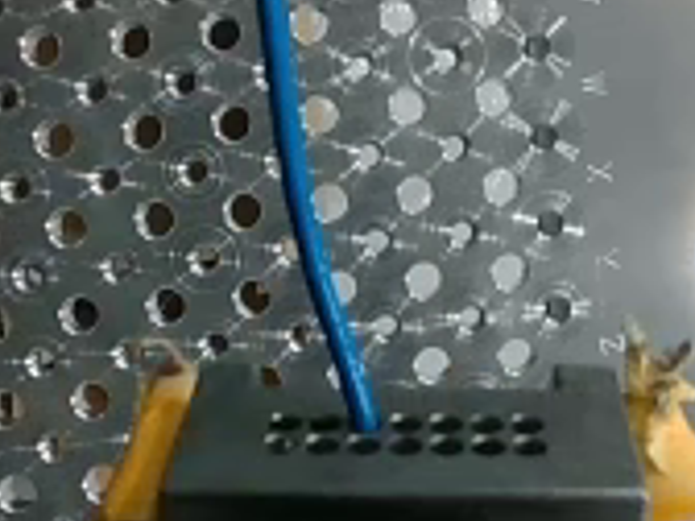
The surface at [448, 233] and the surface at [39, 403] sit about 104 mm from each other.
From where the picture was taken, the surface at [80, 489] is about 294 mm away.
In this image, the depth of the surface at [283, 336] is roughly 291 mm.
The camera's distance to the surface at [448, 233] comes out to 289 mm.
The surface at [84, 345] sits 292 mm from the camera.
